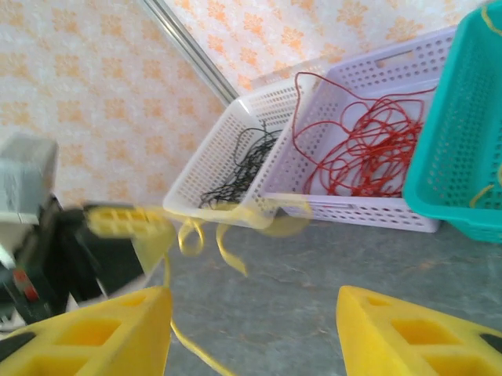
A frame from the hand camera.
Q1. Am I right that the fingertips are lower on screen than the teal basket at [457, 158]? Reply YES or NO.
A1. YES.

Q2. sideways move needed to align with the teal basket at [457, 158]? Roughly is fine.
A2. Probably 24 cm right.

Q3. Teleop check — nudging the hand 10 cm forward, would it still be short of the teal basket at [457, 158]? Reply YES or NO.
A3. YES

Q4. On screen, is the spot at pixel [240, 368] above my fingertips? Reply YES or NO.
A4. NO.

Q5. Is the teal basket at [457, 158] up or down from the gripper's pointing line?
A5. Go down.

